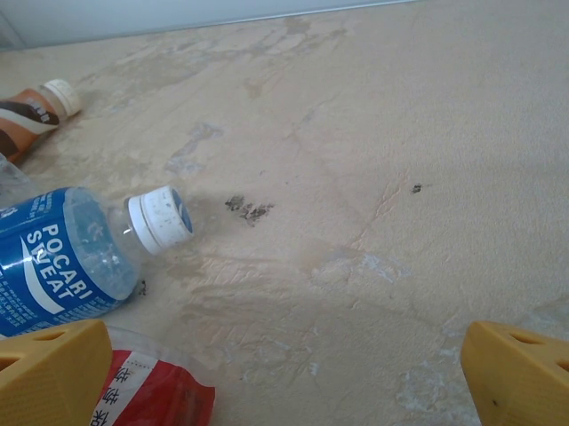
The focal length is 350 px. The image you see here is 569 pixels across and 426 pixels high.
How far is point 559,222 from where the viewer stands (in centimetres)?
16.7

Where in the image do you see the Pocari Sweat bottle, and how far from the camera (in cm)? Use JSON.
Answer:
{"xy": [62, 257], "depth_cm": 14.4}

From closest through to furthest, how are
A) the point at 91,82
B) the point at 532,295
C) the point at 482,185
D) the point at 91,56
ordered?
1. the point at 532,295
2. the point at 482,185
3. the point at 91,82
4. the point at 91,56

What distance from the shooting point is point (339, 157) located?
8.87 inches

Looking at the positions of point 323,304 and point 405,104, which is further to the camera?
point 405,104

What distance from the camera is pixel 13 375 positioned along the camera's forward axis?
64 mm

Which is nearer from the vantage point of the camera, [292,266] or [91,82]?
[292,266]

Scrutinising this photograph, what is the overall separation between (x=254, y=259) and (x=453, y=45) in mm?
240

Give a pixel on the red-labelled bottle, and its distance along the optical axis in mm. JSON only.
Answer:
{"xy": [152, 390], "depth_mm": 104}

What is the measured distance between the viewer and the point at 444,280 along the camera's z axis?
0.161 m

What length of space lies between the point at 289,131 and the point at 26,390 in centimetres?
21.4

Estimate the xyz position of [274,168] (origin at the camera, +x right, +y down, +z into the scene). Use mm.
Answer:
(-5, -28, 232)

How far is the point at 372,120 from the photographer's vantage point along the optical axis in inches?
9.54

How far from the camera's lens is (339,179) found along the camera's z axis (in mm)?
214

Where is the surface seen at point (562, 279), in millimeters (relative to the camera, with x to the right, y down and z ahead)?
(122, 30, 151)

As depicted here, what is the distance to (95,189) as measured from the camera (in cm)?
25.5

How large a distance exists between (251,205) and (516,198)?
14.5cm

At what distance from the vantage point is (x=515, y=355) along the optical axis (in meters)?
0.074

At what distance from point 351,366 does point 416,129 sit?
156 millimetres
